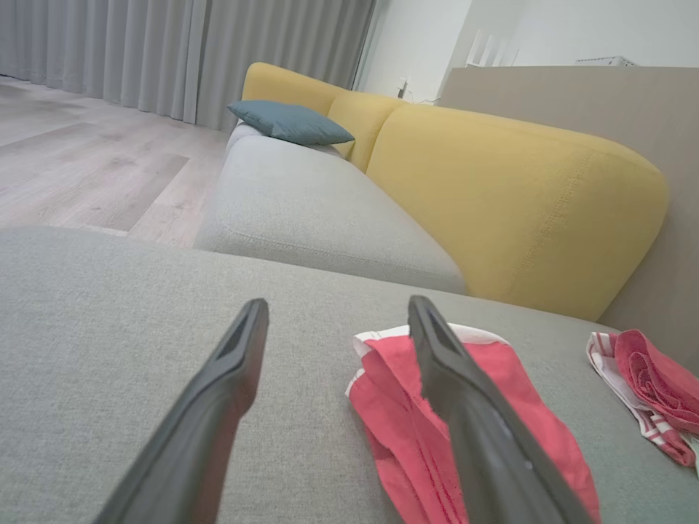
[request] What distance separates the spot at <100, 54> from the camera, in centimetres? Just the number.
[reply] 302.5
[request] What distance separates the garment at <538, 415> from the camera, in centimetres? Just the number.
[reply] 26.0
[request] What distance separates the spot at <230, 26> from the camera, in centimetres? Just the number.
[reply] 317.1
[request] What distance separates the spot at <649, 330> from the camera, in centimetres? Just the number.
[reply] 75.6
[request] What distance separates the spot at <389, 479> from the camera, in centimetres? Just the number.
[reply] 19.8
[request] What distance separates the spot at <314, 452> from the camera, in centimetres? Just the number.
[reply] 22.6
